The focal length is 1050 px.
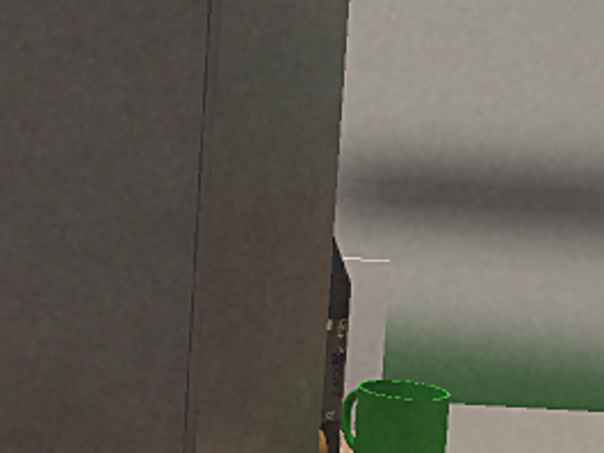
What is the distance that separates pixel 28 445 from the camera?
0.74 meters

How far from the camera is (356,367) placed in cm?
156.8

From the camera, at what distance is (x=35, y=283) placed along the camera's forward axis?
2.425 ft

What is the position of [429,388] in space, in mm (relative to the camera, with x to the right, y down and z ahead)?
(126, 162, 1083)

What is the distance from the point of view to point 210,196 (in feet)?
2.28

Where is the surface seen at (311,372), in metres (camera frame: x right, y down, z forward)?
(0.007, 0.127, 0.924)

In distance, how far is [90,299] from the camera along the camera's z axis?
724mm

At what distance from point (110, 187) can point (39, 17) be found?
0.14m

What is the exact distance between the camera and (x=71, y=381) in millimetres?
731

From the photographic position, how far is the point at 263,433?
32.44 inches

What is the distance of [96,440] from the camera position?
72.6 cm
